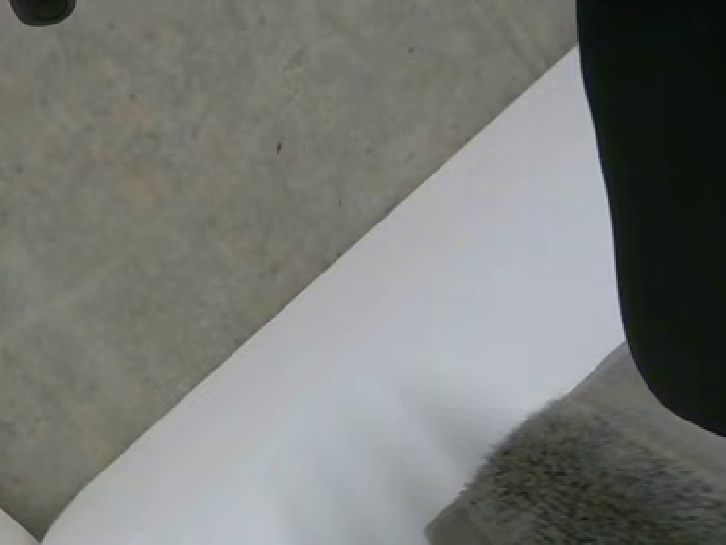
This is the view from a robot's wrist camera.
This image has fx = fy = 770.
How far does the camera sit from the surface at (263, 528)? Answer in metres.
0.37 m
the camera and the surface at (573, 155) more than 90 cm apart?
no
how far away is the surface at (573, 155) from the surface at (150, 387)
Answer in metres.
0.36 m
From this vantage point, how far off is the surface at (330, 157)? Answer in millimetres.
614 mm
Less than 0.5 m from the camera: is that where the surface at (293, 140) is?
no
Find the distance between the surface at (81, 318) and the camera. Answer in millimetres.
587 mm
